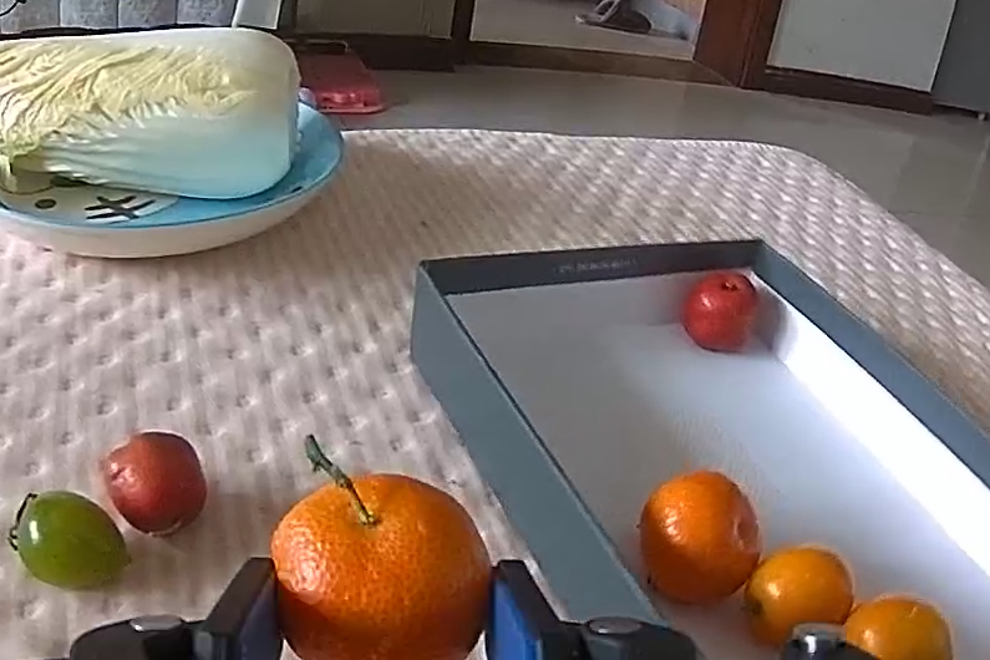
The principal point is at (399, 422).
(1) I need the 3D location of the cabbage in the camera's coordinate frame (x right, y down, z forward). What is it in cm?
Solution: [-9.5, -11.6, 40.7]
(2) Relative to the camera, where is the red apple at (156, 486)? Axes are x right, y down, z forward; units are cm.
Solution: [-6.6, 3.5, 26.2]
